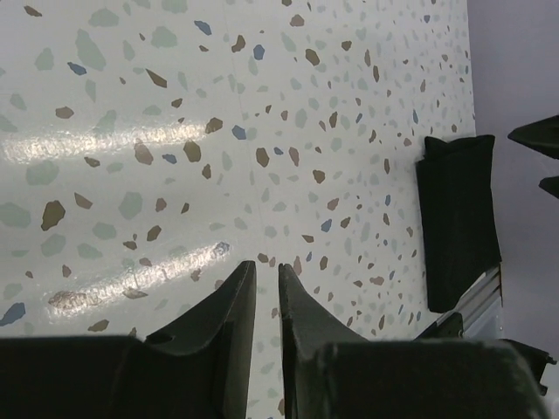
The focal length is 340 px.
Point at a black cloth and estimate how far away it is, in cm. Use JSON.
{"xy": [460, 243], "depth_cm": 56.1}
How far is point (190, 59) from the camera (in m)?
0.278
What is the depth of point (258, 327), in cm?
33.0
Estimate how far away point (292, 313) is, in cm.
8.8
